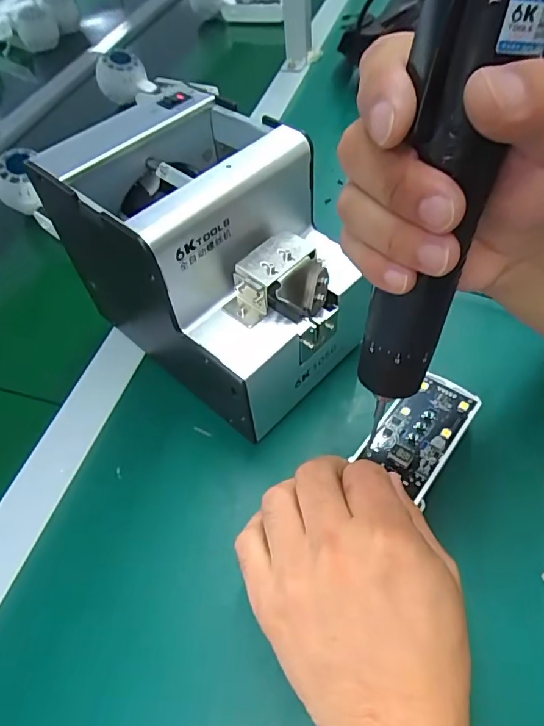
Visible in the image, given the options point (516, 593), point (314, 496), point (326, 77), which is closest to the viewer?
point (314, 496)

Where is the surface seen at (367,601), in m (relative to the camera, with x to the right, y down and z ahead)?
(0.036, 0.090, 0.178)

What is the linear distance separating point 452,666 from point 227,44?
0.944 meters

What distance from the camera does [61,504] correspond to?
0.306 m

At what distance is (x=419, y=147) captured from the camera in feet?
0.537

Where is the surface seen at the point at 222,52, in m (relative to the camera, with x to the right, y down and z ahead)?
(-0.089, -0.559, 0.849)

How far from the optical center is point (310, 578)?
189 millimetres

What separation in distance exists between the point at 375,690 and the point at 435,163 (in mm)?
192

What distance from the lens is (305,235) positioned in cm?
32.6

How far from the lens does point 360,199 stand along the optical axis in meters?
0.183

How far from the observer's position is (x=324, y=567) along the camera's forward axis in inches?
7.41

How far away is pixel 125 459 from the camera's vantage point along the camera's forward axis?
0.322m

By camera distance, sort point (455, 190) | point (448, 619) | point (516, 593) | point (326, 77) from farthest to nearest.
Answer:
point (326, 77)
point (516, 593)
point (448, 619)
point (455, 190)

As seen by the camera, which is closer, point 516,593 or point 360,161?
point 360,161

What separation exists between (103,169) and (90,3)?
46.19 inches

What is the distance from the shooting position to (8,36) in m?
0.776

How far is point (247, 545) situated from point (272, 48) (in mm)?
852

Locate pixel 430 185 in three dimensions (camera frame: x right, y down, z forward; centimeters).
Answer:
(5.4, -6.1, 16.1)

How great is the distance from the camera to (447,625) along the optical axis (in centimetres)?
18.0

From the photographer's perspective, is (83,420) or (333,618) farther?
(83,420)

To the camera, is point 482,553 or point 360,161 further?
point 482,553

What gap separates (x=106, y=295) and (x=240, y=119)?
15.5cm
